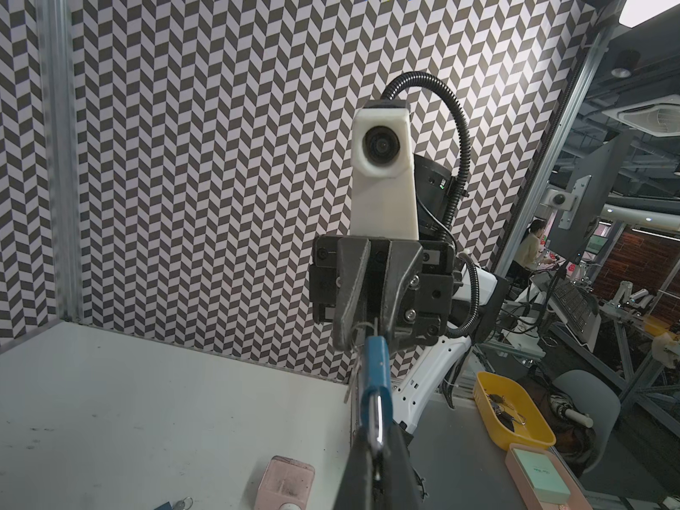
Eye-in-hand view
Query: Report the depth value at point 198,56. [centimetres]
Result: 63 cm
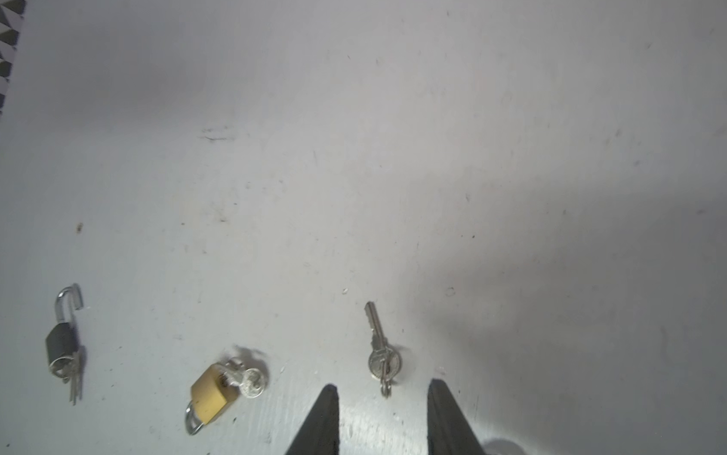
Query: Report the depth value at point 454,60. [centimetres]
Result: 15 cm
